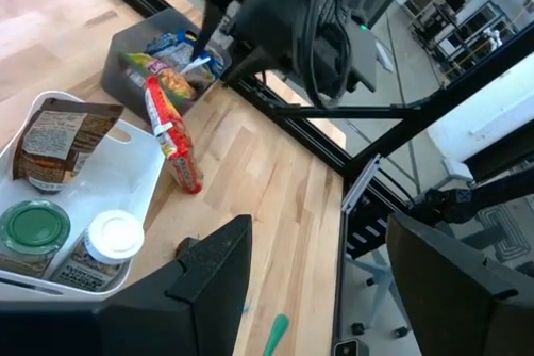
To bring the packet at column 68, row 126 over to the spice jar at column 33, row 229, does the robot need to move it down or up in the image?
down
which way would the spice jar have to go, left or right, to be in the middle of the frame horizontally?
right
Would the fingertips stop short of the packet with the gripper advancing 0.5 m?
no
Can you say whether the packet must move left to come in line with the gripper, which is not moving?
no
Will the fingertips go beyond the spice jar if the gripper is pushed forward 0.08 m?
no
